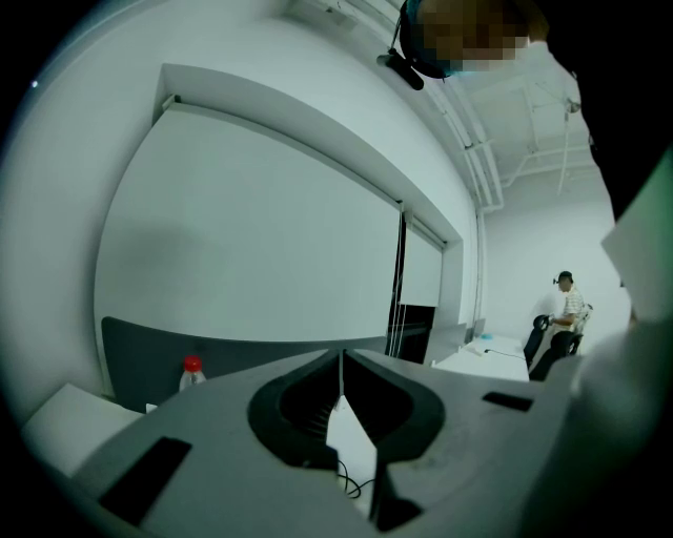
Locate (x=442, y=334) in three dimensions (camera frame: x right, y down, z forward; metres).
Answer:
(0.605, 0.370, 0.781)

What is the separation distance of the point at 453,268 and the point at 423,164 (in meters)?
0.933

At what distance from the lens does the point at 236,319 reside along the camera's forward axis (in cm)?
43.1

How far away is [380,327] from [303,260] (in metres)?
0.527

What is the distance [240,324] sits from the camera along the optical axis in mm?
437

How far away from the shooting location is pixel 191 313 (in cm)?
35.9

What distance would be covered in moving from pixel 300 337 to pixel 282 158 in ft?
2.227

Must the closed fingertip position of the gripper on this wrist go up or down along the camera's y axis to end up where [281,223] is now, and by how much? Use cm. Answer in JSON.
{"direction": "up", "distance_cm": 21.7}

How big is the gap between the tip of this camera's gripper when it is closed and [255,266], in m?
0.452

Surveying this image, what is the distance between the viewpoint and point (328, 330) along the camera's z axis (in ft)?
2.008

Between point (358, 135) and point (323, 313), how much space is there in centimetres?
73.0

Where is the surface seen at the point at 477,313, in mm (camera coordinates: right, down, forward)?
(1888, 578, 1676)

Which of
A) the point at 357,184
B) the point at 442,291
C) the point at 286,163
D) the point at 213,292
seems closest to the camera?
the point at 213,292

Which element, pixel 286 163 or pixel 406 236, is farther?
pixel 406 236

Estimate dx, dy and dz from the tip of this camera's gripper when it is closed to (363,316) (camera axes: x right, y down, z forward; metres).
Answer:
(0.113, 0.161, 0.604)

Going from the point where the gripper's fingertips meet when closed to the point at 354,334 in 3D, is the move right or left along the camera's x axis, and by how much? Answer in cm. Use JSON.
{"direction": "right", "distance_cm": 7.2}

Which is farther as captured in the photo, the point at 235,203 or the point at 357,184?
the point at 357,184

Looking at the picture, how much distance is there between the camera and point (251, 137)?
0.439m

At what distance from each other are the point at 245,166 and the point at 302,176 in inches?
8.34

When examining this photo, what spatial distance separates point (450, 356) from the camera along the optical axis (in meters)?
0.914

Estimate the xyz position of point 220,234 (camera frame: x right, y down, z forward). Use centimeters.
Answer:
(-35.3, -10.9, 40.9)

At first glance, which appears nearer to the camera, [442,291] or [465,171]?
[442,291]

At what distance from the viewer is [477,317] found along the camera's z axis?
5.454ft

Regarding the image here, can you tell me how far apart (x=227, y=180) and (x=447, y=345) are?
138.8 centimetres

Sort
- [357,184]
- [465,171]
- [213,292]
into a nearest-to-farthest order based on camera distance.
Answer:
[213,292] < [357,184] < [465,171]

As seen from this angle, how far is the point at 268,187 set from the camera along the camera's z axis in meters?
0.487

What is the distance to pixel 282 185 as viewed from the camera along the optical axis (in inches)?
20.19
